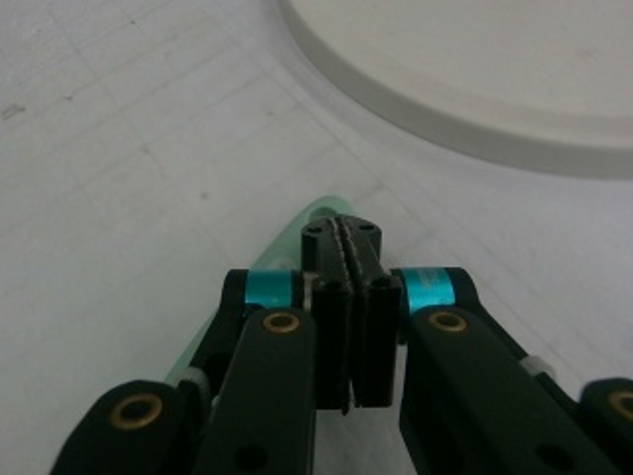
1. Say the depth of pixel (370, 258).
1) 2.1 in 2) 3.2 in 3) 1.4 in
2
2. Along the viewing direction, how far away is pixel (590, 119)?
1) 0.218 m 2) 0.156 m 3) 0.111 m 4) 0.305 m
3
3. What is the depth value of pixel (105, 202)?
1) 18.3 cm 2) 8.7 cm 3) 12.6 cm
3
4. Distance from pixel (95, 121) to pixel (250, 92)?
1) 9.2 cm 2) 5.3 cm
2
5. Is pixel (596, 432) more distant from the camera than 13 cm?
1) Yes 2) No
2
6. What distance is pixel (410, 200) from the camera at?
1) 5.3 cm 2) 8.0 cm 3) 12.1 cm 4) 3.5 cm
3
